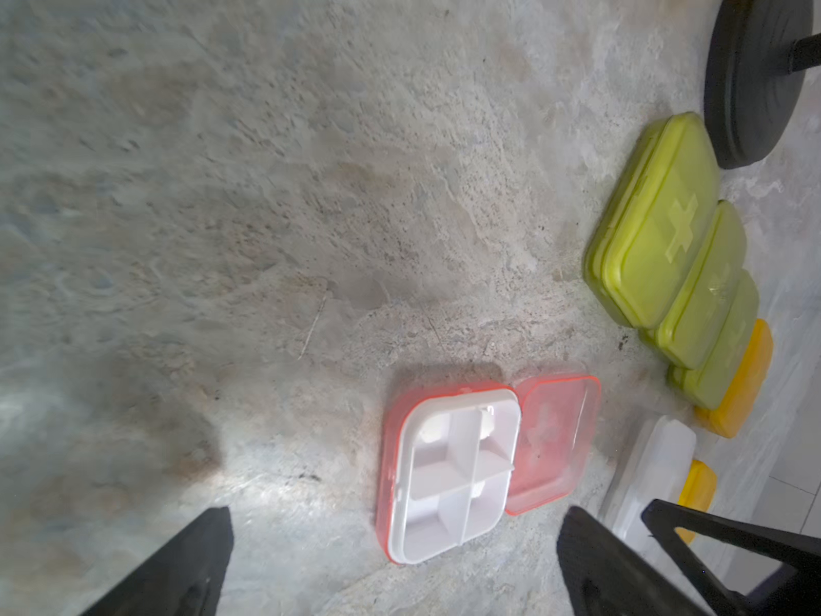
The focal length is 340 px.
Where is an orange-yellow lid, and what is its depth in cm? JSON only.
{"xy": [724, 420], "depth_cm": 29.4}
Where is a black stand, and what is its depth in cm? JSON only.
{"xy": [765, 45], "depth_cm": 20.3}
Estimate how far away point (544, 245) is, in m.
0.16
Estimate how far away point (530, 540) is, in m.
0.21
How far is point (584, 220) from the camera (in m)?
0.17
